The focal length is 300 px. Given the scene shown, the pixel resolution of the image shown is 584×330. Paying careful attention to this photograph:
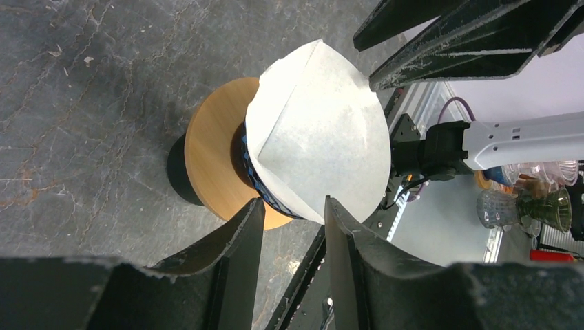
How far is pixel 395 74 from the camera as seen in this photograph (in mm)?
168

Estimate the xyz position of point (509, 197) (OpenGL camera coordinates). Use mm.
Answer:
(527, -80, -730)

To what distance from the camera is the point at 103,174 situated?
289mm

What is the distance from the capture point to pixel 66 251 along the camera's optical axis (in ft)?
0.881

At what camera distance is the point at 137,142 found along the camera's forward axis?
1.017 feet

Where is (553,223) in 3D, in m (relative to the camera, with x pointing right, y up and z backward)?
(0.579, -0.130, -0.664)

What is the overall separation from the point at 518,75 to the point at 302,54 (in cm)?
67.5

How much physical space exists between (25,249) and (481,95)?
33.65 inches

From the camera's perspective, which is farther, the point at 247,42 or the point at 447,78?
the point at 247,42

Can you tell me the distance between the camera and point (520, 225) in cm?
71.8

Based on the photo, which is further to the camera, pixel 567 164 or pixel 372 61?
pixel 567 164

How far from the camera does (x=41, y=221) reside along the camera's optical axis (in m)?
0.259

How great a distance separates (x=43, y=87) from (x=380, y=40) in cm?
29.2

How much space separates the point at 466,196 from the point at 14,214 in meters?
0.847

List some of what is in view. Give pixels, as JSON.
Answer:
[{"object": "rim strip", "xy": [265, 194]}]

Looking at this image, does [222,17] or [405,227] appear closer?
[222,17]

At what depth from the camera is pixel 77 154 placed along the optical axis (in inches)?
10.93

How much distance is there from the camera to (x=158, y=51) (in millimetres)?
328
